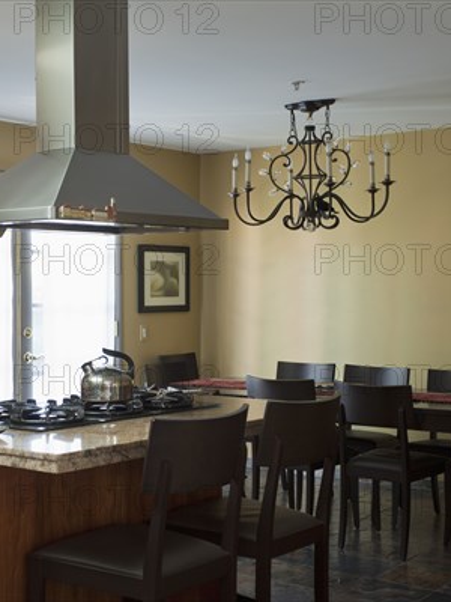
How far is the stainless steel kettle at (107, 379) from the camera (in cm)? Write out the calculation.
Edge pixels: (107, 348), (107, 403)
Real span ≈ 21.6 cm
Apparent span = 403 - 348 = 55 px
Focal length ≈ 960 px
Distance from the camera = focal length · real span / apparent span = 960 · 21.6 / 55 = 377.0 cm
